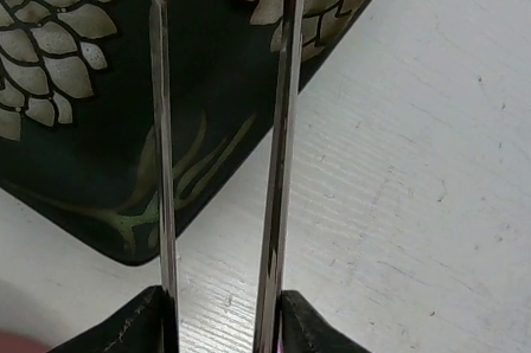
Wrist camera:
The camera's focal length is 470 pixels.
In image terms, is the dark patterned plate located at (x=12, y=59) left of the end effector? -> Yes
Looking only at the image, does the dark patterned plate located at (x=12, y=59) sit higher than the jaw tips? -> Yes
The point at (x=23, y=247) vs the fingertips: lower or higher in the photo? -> Higher
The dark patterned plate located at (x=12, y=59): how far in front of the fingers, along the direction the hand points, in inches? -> 3.8
